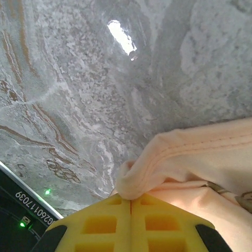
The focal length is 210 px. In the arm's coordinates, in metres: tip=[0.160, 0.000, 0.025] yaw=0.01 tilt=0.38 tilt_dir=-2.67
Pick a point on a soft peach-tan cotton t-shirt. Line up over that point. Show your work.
Soft peach-tan cotton t-shirt: at (219, 158)
Spot straight below the gripper: (140, 176)
Gap right in the image: about 0.031 m
Gap up in the image: about 0.028 m
Image right, in the arm's axes = (cos(yaw), sin(yaw)) = (cos(0.01), sin(0.01)) = (1.000, 0.010)
Image up, in the arm's axes = (-sin(yaw), cos(yaw)) = (-0.010, 1.000)
Move = gap right * image right + gap up * image up = 0.031 * (1.000, 0.010) + 0.028 * (-0.010, 1.000) = (0.031, 0.028) m
Target = tip + move = (0.160, 0.000) + (0.031, 0.028) = (0.191, 0.028) m
Distance to move = sqrt(0.031^2 + 0.028^2) = 0.042 m
Lined up before the move (within 0.02 m)? 0.042 >= 0.02, so no
